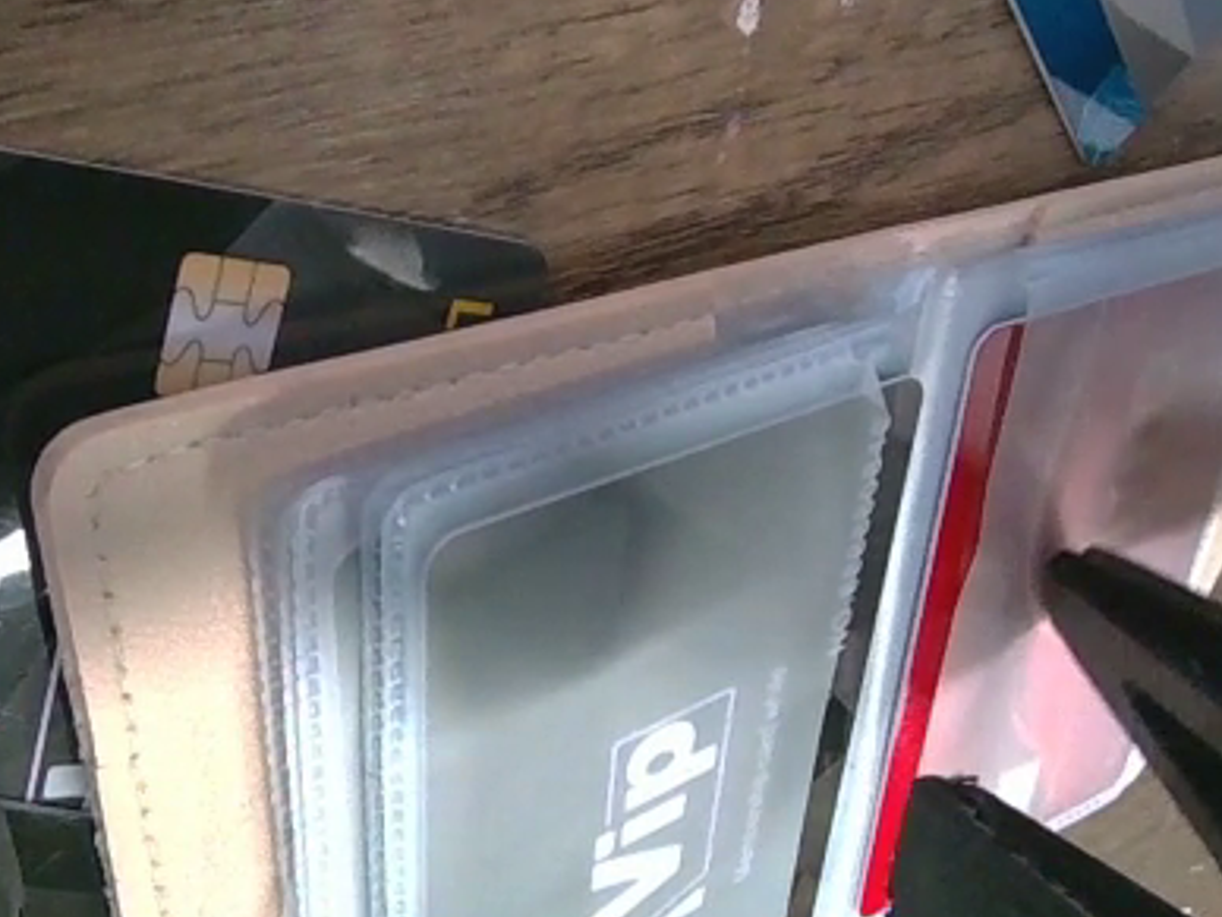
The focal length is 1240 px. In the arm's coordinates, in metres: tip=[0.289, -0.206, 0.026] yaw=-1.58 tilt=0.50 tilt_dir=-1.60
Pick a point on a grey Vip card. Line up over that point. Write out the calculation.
Grey Vip card: pixel (634, 631)
Spot straight below the gripper: (419, 815)
Error right in the image: about 0.021 m
Error up in the image: about 0.010 m
Image right, in the arm's axes = (cos(yaw), sin(yaw)) = (cos(-1.58), sin(-1.58)) = (-0.009, -1.000)
Image up, in the arm's axes = (-sin(yaw), cos(yaw)) = (1.000, -0.009)
Move = error right * image right + error up * image up = 0.021 * (-0.009, -1.000) + 0.010 * (1.000, -0.009) = (0.010, -0.021) m
Goal = tip + move = (0.289, -0.206) + (0.010, -0.021) = (0.299, -0.227) m
Length of the move = sqrt(0.010^2 + (-0.021)^2) = 0.023 m
Lined up before the move (within 0.02 m)? 0.023 >= 0.02, so no
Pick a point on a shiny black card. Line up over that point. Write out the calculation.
Shiny black card: pixel (11, 294)
Spot straight below the gripper: (419, 815)
Error right in the image: about -0.022 m
Error up in the image: about 0.045 m
Image right, in the arm's axes = (cos(yaw), sin(yaw)) = (cos(-1.58), sin(-1.58)) = (-0.009, -1.000)
Image up, in the arm's axes = (-sin(yaw), cos(yaw)) = (1.000, -0.009)
Move = error right * image right + error up * image up = -0.022 * (-0.009, -1.000) + 0.045 * (1.000, -0.009) = (0.045, 0.022) m
Goal = tip + move = (0.289, -0.206) + (0.045, 0.022) = (0.334, -0.184) m
Length of the move = sqrt(0.045^2 + 0.022^2) = 0.050 m
Lined up before the move (within 0.02 m)? 0.050 >= 0.02, so no
